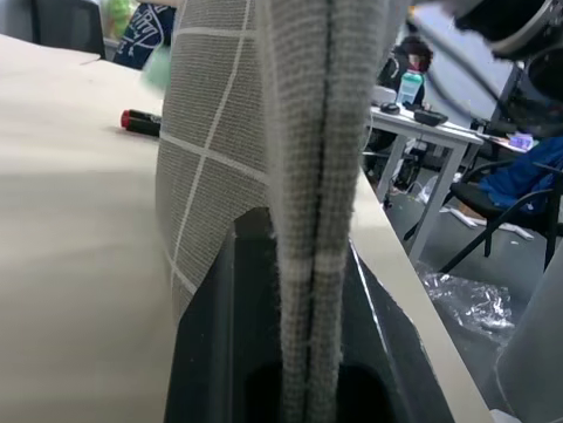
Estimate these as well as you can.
> For the log: distance between the spot at x=279, y=274 and the spot at x=122, y=124 in metres?
0.387
> Ranking the spot at x=176, y=353 and the spot at x=122, y=124 by distance from the camera, which comes out farther?
spot at x=122, y=124
> Could you estimate how far the spot at x=215, y=279 is from the camera in metres?
0.070
> Need to know the nearer one: the spot at x=79, y=218 or the spot at x=220, y=212.
spot at x=220, y=212
> Has the spot at x=62, y=285 got more than 0.1 m of space between it and the camera? Write 1 for yes and 0 for no.
1
> the depth at the spot at x=279, y=274 in metres?
0.064
> How far are the spot at x=176, y=353 and the spot at x=220, y=212 from each other in metres?
0.056
